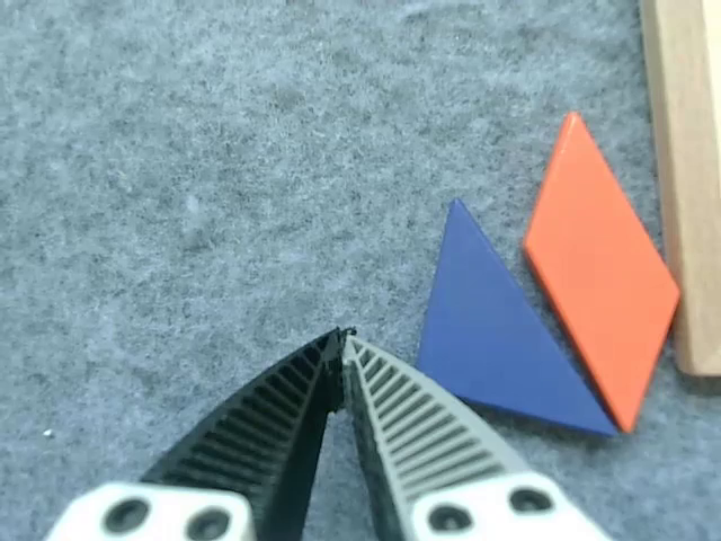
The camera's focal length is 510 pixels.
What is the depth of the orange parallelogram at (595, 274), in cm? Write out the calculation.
Real size ≈ 2.5 cm
Endpoints: (551, 299), (652, 244)
Apparent size = √((652 − 551)² + (299 − 244)²) = 115 px
Distance from the camera = focal length × real size ÷ apparent size = 510 × 2.5 ÷ 115 = 11.1 cm
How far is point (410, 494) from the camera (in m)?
0.077
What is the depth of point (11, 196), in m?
0.148
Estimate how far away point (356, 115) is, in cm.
13.4
